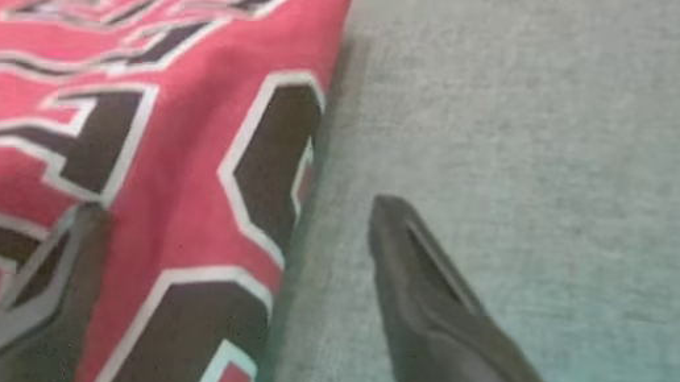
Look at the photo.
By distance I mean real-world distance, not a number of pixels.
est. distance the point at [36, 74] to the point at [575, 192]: 4.1 inches
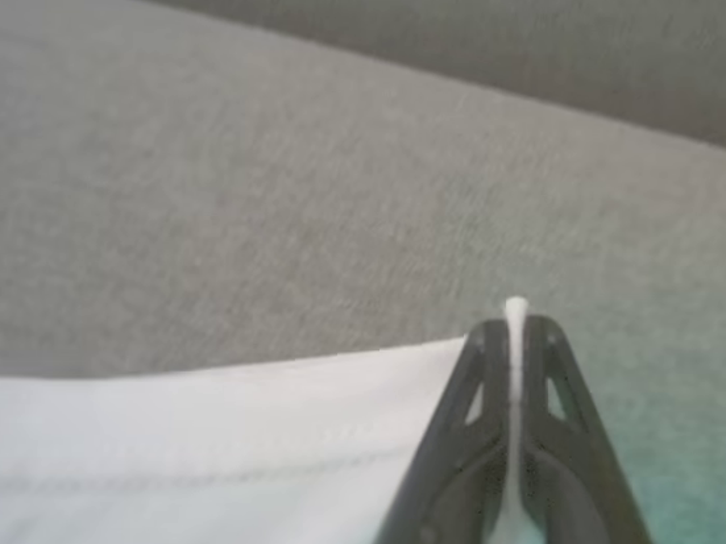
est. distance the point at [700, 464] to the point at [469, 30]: 8.6 inches
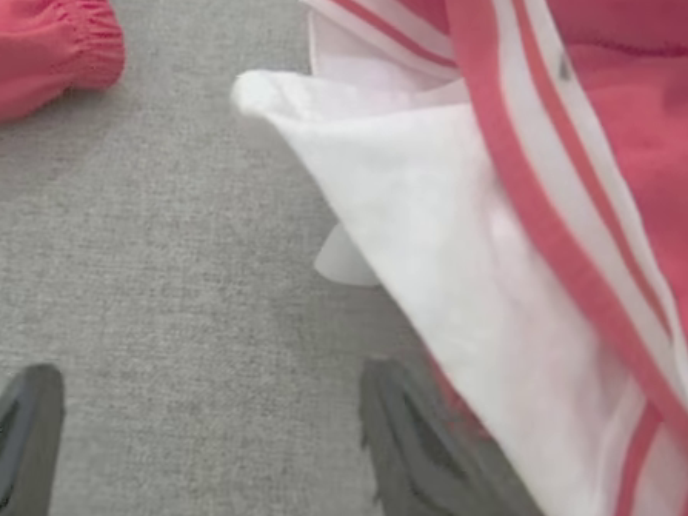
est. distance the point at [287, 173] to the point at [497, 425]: 3.8 inches
